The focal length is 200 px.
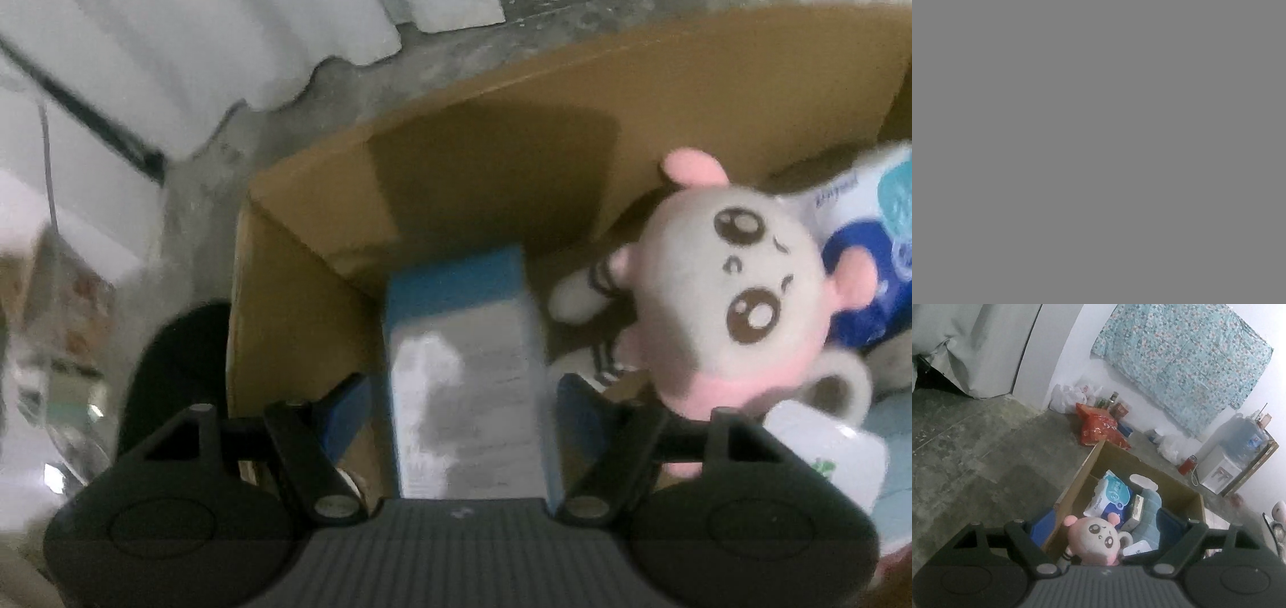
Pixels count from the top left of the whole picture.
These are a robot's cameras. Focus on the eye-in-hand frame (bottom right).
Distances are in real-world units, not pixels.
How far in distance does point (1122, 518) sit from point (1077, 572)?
354mm

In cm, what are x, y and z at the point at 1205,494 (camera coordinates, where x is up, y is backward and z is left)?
(-33.0, -154.9, -93.5)

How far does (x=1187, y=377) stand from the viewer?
148.4cm

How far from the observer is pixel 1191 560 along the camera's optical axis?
63 millimetres

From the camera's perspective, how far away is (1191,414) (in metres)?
1.611

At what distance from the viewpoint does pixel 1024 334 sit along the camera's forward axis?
110.2cm

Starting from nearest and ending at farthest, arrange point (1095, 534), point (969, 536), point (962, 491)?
point (969, 536) < point (1095, 534) < point (962, 491)

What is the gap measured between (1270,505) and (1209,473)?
1.086 metres

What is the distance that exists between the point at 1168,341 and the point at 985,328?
4.471 ft

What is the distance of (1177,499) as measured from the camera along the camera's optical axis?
0.473 m

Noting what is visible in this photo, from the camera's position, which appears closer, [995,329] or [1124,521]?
[1124,521]

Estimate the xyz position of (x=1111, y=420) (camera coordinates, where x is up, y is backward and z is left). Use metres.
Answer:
(0.267, -1.447, -0.092)

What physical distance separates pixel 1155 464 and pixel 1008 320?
4.881ft

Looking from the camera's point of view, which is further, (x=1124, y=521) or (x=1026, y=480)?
(x=1026, y=480)

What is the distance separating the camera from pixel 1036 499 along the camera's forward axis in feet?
2.823

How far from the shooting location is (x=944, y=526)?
555 millimetres

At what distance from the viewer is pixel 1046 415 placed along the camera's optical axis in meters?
1.385
